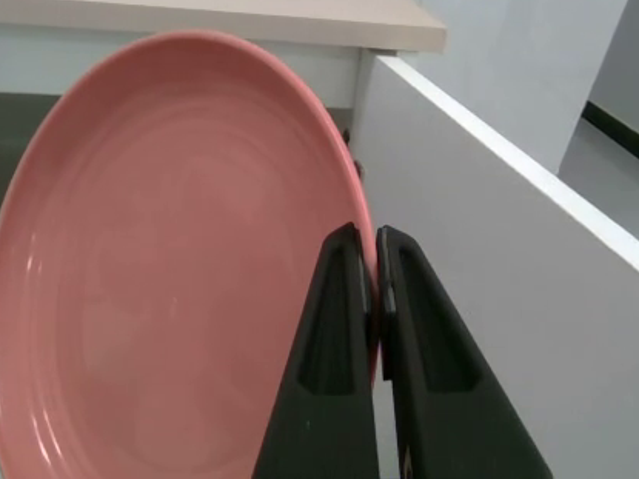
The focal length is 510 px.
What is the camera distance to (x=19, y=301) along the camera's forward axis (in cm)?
18.8

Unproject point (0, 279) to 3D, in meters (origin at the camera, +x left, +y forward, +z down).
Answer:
(0.117, 0.186, 0.015)

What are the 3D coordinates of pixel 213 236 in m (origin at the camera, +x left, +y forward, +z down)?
(0.035, 0.164, -0.001)

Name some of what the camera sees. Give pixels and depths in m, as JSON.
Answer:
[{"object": "flat round pink plate", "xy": [167, 285], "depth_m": 0.174}, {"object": "open white door", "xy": [568, 285], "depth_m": 0.205}]

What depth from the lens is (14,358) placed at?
18.6 cm

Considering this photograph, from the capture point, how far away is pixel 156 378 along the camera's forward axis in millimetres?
175

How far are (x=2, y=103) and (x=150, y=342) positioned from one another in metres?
0.32

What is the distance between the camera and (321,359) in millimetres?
86

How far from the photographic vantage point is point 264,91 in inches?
5.80

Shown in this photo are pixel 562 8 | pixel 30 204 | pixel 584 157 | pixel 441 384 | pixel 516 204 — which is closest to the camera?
pixel 441 384

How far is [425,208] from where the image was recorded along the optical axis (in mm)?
316

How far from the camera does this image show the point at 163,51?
154 millimetres

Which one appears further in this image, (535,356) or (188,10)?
(188,10)

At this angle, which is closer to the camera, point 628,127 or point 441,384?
point 441,384

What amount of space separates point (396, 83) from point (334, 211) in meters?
0.23

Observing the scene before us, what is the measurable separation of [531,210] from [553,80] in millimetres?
980

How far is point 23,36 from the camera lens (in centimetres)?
34.0
